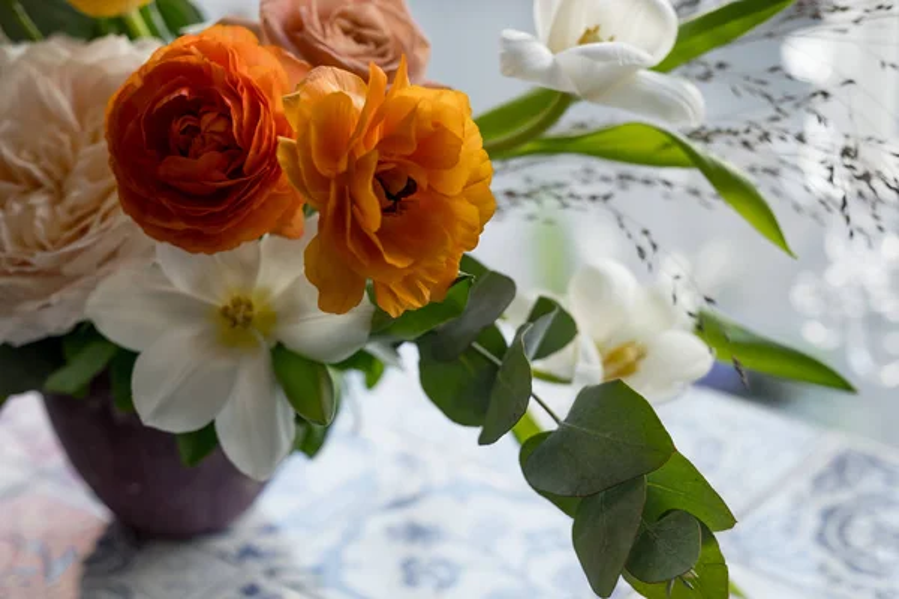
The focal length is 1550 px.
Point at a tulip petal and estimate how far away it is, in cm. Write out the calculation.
Location: (256, 418)
Edges: (258, 479), (259, 345)
Apparent span = √((259 − 258)² + (479 − 345)²) = 134 px
Physical span ≈ 5.2 cm
Distance = focal length × physical span / apparent span = 1550 × 5.2 / 134 = 60.1 cm
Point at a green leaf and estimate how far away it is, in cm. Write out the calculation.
Location: (669, 156)
Edges: (525, 144), (779, 225)
Apparent span = √((779 − 525)² + (225 − 144)²) = 267 px
Physical span ≈ 10.9 cm
Distance = focal length × physical span / apparent span = 1550 × 10.9 / 267 = 63.3 cm
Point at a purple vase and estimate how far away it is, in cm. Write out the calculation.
Location: (147, 469)
Edges: (44, 402), (232, 520)
Apparent span = √((232 − 44)² + (520 − 402)²) = 222 px
Physical span ≈ 10.1 cm
Distance = focal length × physical span / apparent span = 1550 × 10.1 / 222 = 70.5 cm
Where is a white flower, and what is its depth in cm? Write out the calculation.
Location: (222, 342)
Edges: (87, 312), (360, 348)
Apparent span = √((360 − 87)² + (348 − 312)²) = 275 px
Physical span ≈ 10.6 cm
Distance = focal length × physical span / apparent span = 1550 × 10.6 / 275 = 59.7 cm
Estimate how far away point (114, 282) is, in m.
0.588
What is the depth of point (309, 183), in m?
0.494
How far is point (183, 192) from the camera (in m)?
0.530
